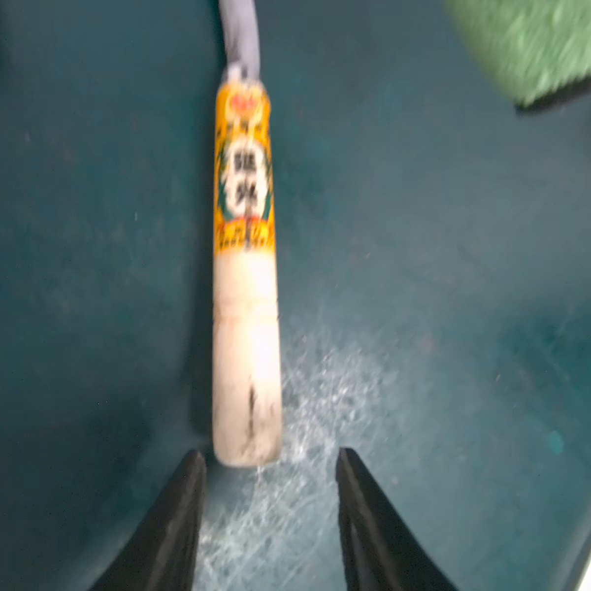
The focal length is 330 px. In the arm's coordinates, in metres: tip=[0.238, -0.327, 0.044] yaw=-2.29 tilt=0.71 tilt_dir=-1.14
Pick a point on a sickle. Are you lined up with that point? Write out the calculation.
Sickle: pixel (246, 308)
Where the gripper would land if lowered straight down: (262, 465)
Gap right in the picture ≈ -0.007 m
Gap up in the picture ≈ 0.046 m
Picture right, in the arm's axes = (cos(yaw), sin(yaw)) = (cos(-2.29), sin(-2.29)) = (-0.659, -0.752)
Picture up, in the arm's axes = (-sin(yaw), cos(yaw)) = (0.752, -0.659)
Move = gap right · picture right + gap up · picture up = -0.007 · (-0.659, -0.752) + 0.046 · (0.752, -0.659) = (0.039, -0.025) m
Goal = tip + move = (0.238, -0.327) + (0.039, -0.025) = (0.277, -0.352) m
Distance to move = √(0.039² + (-0.025)²) = 0.046 m
Lined up (within 0.02 m)? 0.046 ≥ 0.02, so no
